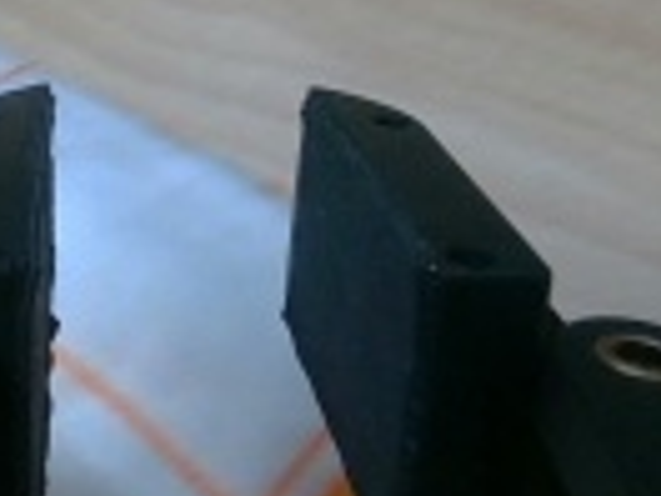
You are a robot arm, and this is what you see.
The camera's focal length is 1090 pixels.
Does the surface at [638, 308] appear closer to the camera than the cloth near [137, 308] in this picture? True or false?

False.

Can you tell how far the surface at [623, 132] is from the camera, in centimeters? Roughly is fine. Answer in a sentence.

The surface at [623, 132] has a depth from the camera of 19 centimeters.

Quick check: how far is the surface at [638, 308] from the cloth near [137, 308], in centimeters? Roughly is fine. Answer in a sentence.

The surface at [638, 308] and the cloth near [137, 308] are 7 centimeters apart.

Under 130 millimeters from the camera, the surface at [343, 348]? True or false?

True.

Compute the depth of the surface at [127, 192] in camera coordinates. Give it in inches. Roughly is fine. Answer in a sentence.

The range from the camera to the surface at [127, 192] is 6 inches.

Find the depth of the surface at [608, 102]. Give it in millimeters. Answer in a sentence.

The surface at [608, 102] has a depth from the camera of 192 millimeters.

